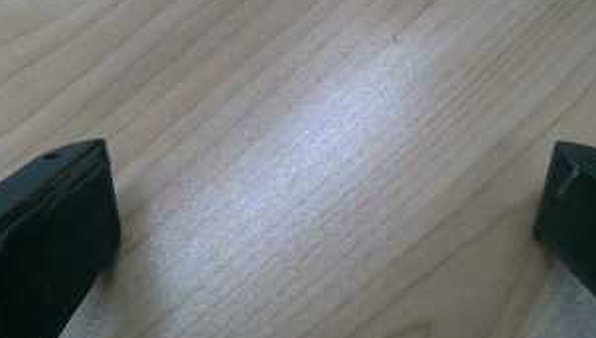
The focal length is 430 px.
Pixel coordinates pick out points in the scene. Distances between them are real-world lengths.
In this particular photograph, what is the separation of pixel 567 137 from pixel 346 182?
58 mm

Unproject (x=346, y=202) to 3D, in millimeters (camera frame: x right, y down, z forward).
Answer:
(11, 8, 99)

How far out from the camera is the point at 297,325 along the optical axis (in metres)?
0.089

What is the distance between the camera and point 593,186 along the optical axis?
0.069m

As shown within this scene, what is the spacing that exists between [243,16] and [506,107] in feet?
0.244

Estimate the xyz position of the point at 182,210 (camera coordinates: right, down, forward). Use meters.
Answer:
(-0.026, 0.009, 0.098)

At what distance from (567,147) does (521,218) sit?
26 mm

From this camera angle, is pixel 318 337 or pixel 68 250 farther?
pixel 318 337

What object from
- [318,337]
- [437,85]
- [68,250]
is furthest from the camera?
[437,85]

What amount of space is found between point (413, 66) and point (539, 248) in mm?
54

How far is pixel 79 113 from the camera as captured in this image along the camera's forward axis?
10.6 centimetres

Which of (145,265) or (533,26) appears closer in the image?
(145,265)

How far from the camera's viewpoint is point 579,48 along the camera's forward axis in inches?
4.62

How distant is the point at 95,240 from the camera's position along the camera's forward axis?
77 millimetres

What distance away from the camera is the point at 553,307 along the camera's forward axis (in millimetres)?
91

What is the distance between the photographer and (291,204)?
3.89 inches

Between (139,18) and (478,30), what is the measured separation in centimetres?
9.5

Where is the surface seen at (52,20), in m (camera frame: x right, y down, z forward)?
(-0.068, -0.041, 0.117)

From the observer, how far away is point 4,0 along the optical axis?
0.119 m

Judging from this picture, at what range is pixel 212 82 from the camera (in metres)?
0.111

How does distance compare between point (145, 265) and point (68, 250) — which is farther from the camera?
point (145, 265)

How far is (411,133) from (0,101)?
0.103m

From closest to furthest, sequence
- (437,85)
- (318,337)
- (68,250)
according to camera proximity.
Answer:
(68,250), (318,337), (437,85)
